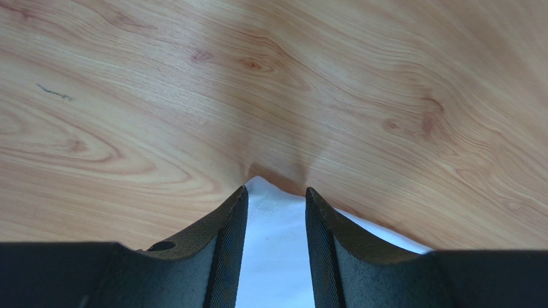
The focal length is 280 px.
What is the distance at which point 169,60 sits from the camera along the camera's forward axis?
0.117m

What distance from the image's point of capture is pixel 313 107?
13.3cm

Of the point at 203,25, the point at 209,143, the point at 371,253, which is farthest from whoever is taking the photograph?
the point at 209,143

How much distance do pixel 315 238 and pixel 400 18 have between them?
0.312 feet

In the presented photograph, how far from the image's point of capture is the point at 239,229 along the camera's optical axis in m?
0.105

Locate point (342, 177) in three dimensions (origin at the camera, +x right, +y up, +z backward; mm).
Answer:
(37, -12, -158)

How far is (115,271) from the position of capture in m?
0.033

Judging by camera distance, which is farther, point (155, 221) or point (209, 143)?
point (155, 221)

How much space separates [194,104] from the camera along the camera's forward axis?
12.8 cm

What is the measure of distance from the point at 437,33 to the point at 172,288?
0.443ft

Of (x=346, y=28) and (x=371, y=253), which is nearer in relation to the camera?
(x=371, y=253)

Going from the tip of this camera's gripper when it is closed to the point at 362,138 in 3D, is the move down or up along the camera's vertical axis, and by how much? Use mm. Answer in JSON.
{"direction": "up", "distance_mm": 28}

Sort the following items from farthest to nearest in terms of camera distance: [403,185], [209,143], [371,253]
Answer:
[403,185] > [209,143] > [371,253]

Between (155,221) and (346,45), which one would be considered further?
(155,221)

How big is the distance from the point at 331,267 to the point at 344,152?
3.36 inches

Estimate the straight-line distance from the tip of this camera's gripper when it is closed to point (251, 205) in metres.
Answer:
0.022

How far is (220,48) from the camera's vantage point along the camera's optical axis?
0.379ft

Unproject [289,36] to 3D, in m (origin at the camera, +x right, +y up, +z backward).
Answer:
(0.005, 0.050, -0.115)

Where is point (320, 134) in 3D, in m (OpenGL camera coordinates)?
(0.022, 0.011, -0.141)

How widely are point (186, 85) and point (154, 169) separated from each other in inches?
2.01

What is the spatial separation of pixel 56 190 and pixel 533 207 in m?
0.293

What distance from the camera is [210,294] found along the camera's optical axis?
6.5cm

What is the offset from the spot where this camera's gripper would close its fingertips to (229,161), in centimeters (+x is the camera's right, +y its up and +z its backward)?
(-2.5, 1.6, 0.3)

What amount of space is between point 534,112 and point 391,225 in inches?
3.89

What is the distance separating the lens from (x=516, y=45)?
4.86 inches

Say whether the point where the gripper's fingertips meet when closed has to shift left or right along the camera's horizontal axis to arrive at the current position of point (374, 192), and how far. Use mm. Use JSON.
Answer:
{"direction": "right", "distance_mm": 59}

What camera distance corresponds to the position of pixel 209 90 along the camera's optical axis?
0.410 ft
